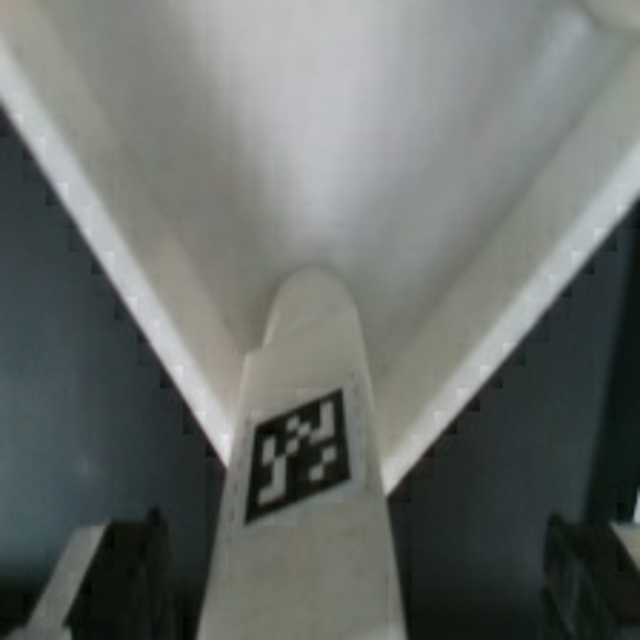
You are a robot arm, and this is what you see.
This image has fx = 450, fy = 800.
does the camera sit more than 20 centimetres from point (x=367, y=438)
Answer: No
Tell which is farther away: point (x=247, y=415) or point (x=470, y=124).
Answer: Point (x=470, y=124)
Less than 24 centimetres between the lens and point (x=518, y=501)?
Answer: Yes
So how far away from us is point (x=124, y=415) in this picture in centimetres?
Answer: Around 15.9 centimetres
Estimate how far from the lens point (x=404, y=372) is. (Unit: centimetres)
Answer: Around 15.4 centimetres
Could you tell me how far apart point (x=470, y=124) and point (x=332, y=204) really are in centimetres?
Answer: Around 4.4 centimetres
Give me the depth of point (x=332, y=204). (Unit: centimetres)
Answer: Around 14.2 centimetres
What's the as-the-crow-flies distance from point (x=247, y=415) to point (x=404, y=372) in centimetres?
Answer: Around 7.1 centimetres
